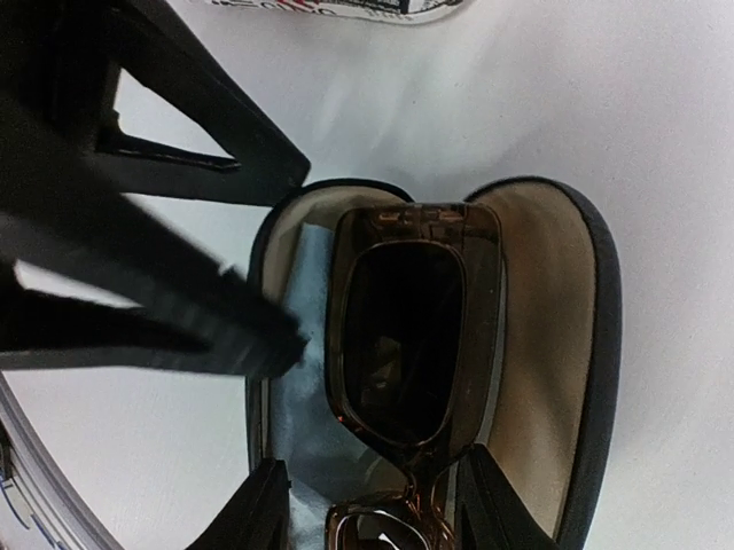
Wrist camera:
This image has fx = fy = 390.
Distance of the point at x=569, y=162 from the lens in cm? Just the number.
Answer: 11.1
Range to the point at x=221, y=276 in cm? Just the number.
Answer: 6.8
Let me know the depth of the point at x=682, y=149. Answer in cm. Just the number.
Answer: 9.6
What's the distance to the point at x=198, y=339 from the camera position in cm? Just the number.
Answer: 7.3
